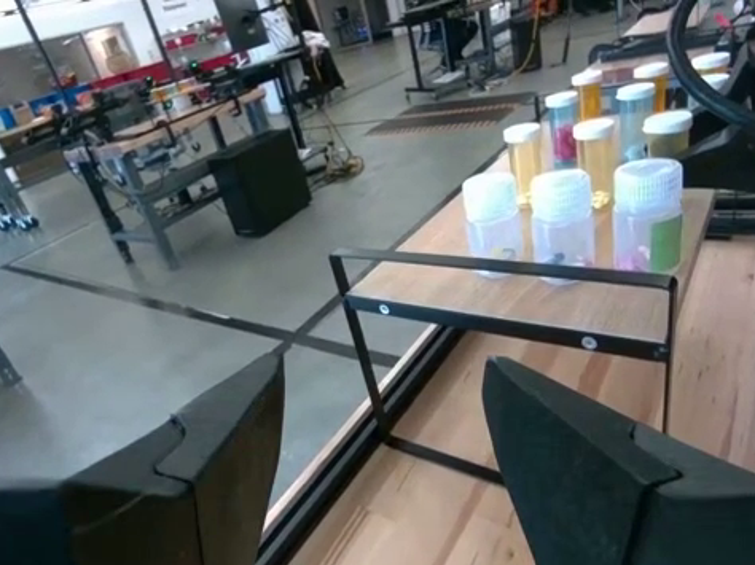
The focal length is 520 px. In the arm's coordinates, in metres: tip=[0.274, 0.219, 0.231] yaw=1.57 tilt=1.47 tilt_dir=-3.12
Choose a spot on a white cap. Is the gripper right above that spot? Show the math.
White cap: at (491, 188)
Going straight down, the gripper lands: below the picture
Gap right in the picture ~ 0.069 m
Gap up in the picture ~ 0.212 m
Picture right, in the arm's axes = (cos(yaw), sin(yaw)) = (cos(1.57), sin(1.57)) = (0.001, 1.000)
Picture up, in the arm's axes = (-sin(yaw), cos(yaw)) = (-1.000, 0.001)
Move = gap right * picture right + gap up * picture up = 0.069 * (0.001, 1.000) + 0.212 * (-1.000, 0.001) = (-0.212, 0.069) m
New position = tip + move = (0.274, 0.219) + (-0.212, 0.069) = (0.062, 0.288) m
Distance to move = sqrt((-0.212)**2 + 0.069**2) = 0.223 m
Lined up (within 0.02 m)? 0.223 >= 0.02, so no
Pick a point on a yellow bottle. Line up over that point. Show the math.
Yellow bottle: at (523, 136)
Going straight down, the gripper lands: below the picture
Gap right in the picture ~ 0.116 m
Gap up in the picture ~ 0.301 m
Picture right, in the arm's axes = (cos(yaw), sin(yaw)) = (cos(1.57), sin(1.57)) = (0.001, 1.000)
Picture up, in the arm's axes = (-sin(yaw), cos(yaw)) = (-1.000, 0.001)
Move = gap right * picture right + gap up * picture up = 0.116 * (0.001, 1.000) + 0.301 * (-1.000, 0.001) = (-0.301, 0.116) m
New position = tip + move = (0.274, 0.219) + (-0.301, 0.116) = (-0.027, 0.335) m
Distance to move = sqrt((-0.301)**2 + 0.116**2) = 0.323 m
Lined up before moving (within 0.02 m)? 0.323 >= 0.02, so no
